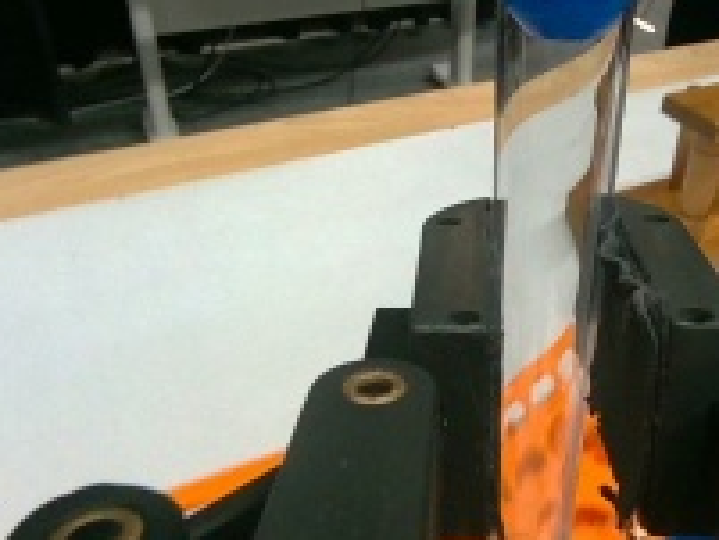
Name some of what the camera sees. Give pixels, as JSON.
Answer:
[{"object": "clear test tube", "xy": [549, 277]}]

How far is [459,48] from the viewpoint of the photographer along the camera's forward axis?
1.915 metres

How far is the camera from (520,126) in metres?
0.069

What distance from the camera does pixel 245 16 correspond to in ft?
5.783

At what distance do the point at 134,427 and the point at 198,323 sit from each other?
0.059 m

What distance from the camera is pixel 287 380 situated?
0.316 metres

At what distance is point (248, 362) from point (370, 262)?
0.272ft

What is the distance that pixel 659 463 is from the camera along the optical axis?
0.244 ft

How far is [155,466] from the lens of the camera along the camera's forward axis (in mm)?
284

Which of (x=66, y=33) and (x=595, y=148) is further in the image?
(x=66, y=33)

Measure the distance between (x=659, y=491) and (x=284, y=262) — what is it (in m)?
0.312

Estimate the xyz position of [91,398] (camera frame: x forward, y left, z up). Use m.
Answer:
(0.313, 0.100, -0.049)

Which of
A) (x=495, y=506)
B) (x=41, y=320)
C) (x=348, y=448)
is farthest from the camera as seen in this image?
(x=41, y=320)

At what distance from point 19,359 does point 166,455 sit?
8.6 cm

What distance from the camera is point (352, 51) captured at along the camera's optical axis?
7.381 feet

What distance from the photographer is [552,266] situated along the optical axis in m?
0.076

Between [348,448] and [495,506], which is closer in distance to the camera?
[348,448]

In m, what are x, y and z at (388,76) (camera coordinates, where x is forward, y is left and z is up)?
(2.111, -0.083, 0.528)
